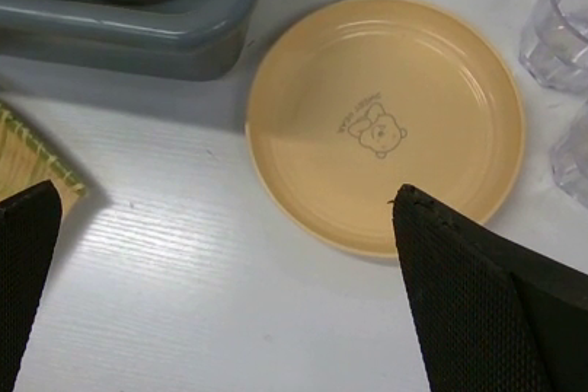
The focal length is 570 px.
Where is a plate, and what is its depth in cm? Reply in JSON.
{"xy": [382, 93], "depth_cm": 44.1}
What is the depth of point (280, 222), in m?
0.423
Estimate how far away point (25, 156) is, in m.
0.433
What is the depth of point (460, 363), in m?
0.101
